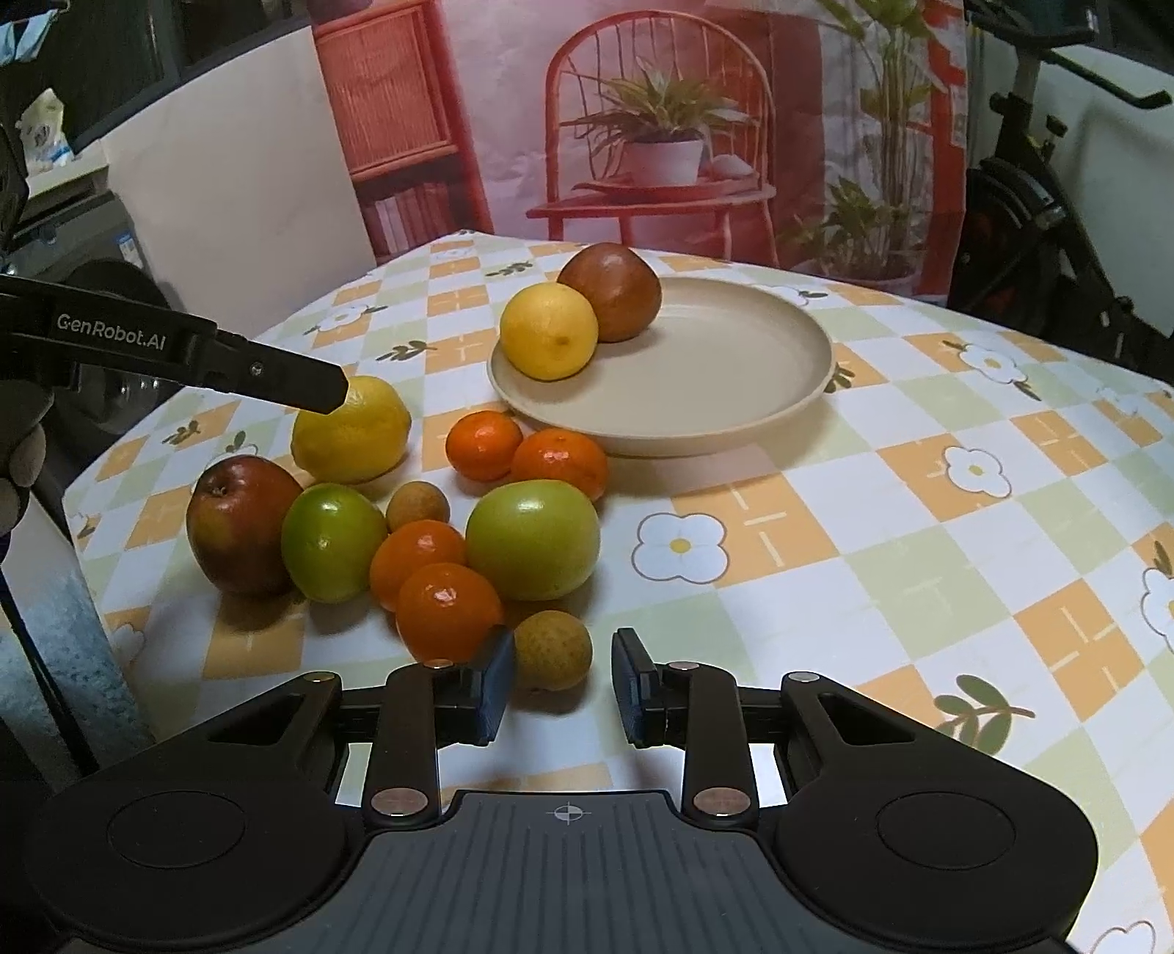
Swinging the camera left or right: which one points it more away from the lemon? Right.
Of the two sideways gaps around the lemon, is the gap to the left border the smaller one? Yes.
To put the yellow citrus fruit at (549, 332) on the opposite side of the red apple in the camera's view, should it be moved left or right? Left.
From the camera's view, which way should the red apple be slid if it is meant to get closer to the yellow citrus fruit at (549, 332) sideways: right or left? Right.
